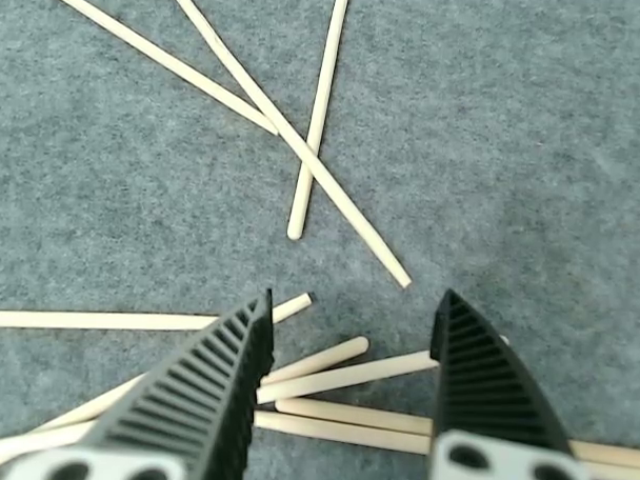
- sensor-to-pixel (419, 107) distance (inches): 8.0
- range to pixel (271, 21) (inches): 8.5
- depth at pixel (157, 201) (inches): 7.3
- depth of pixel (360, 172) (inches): 7.6
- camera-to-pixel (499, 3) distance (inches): 8.9
